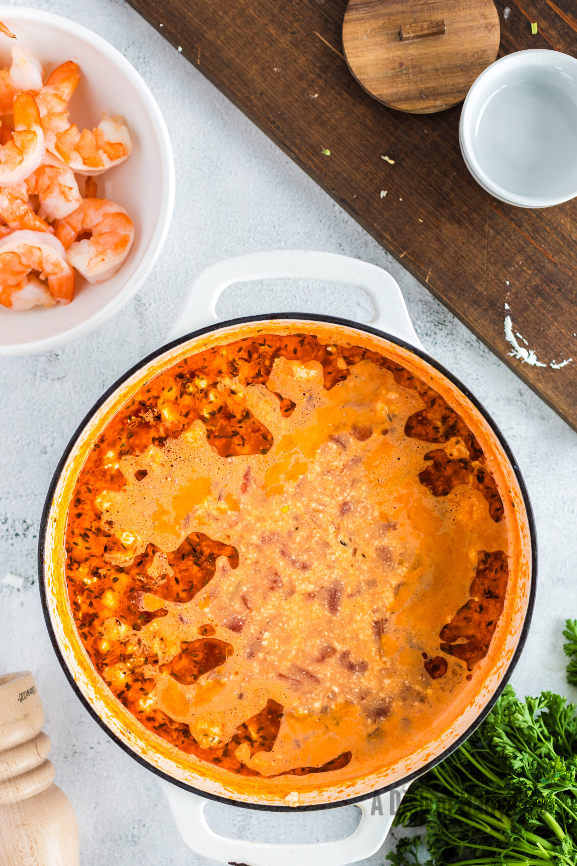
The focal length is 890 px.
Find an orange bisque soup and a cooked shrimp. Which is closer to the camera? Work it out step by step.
Orange bisque soup: at (291, 556), depth ≈ 53.7 cm
Cooked shrimp: at (69, 135), depth ≈ 47.1 cm
Comparison: 47.1 < 53.7
Closer to the camera: cooked shrimp
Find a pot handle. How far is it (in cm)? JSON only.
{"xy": [295, 268], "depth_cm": 45.7}
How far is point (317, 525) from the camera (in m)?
0.536
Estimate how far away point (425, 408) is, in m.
0.522
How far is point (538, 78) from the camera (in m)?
0.488
